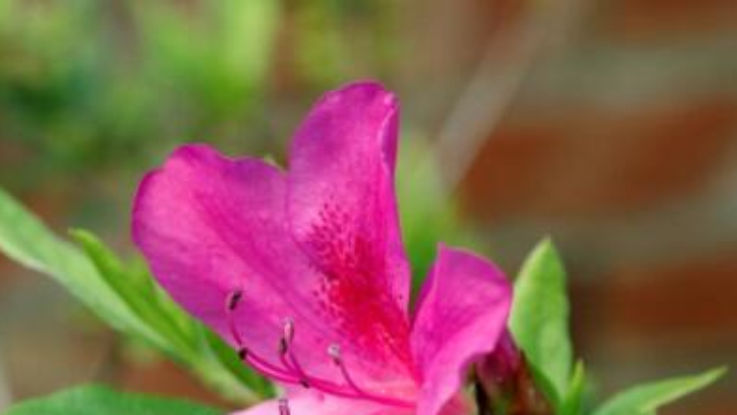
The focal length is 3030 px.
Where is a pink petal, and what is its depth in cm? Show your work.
Pixel: (353, 215)
Edge pixels: (338, 91), (372, 355)
Apparent size = √((372 - 338)² + (355 - 91)²) = 266 px
Physical size ≈ 3.0 cm
Depth = focal length × physical size / apparent size = 3030 × 3.0 / 266 = 34.2 cm
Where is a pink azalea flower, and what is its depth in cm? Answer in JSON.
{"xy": [323, 361], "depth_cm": 36.1}
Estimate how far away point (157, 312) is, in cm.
36.6
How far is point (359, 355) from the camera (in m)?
0.36
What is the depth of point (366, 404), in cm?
35.9
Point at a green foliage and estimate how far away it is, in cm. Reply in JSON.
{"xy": [114, 291], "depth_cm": 36.3}
